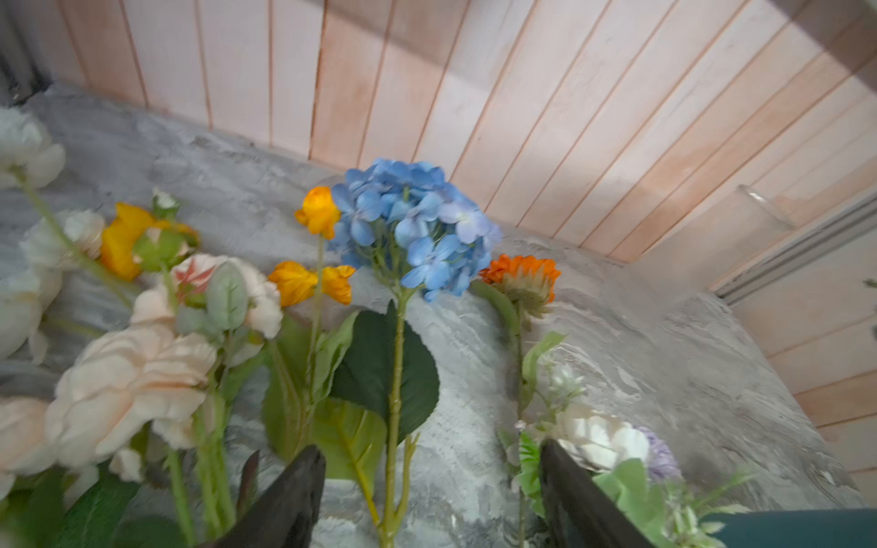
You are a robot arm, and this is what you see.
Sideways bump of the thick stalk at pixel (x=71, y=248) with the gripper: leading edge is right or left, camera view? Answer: Left.
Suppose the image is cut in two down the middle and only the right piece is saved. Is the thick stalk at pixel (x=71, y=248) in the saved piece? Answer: No.
